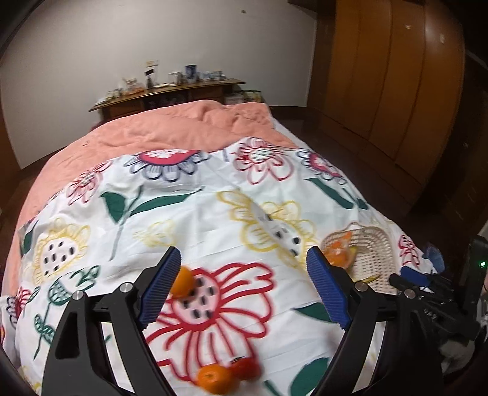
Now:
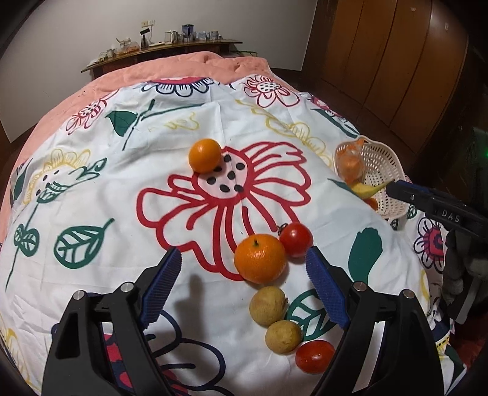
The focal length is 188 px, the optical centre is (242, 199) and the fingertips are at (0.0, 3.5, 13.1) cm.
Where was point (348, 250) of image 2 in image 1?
[292, 377]
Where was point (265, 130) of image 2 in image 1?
[239, 247]
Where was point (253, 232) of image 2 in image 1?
[216, 356]
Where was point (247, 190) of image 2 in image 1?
[214, 318]
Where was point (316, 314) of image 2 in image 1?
out of view
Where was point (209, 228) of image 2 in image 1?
[182, 349]
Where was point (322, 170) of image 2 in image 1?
[288, 295]
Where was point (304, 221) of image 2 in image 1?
[260, 351]
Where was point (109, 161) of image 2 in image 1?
[102, 270]
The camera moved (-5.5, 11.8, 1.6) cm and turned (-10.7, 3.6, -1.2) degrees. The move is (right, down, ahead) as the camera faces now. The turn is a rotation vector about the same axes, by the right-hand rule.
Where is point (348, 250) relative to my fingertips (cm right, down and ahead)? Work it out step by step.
Match in image 1: (292, 377)
Lens distortion: large, but it mostly cancels out here
Corrected for the turn = (292, 377) rotated by (10.7, -3.6, 1.2) degrees = (271, 319)
Parallax in x = 271 − 348 = -77 px
Pixels from centre = 271 − 242 = 29 px
Depth = (focal length × move right − pixels from centre × move ahead) / parallax = (188 × (-5.5) − 29 × 1.6) / (-77) = (-1034 − 46.4) / (-77) = -1080.4 / (-77) = 14.0 cm
Right of the camera ≈ 9.3 cm
Down from the camera ≈ 4.4 cm
From the fingertips = (right, down, depth) − fingertips = (9.3, 4.4, 14.0) − (0.0, 3.5, 13.1) = (9.3, 0.9, 0.9) cm
Between the fingers? no
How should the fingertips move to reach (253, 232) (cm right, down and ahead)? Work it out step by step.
Match in image 1: (216, 356)
Lens distortion: too large to triangulate
Estimated depth ≈ 17.3 cm
Right of the camera = (x − centre x) × depth / focal length = (253 − 242) × 17.3 / 188 = 1.0 cm
Down from the camera = (y − centre y) × depth / focal length = (232 − 199) × 17.3 / 188 = 3.0 cm
From the fingertips = (right, down, depth) − fingertips = (1.0, 3.0, 17.3) − (0.0, 3.5, 13.1) = (1.0, -0.5, 4.2) cm
Between the fingers? no
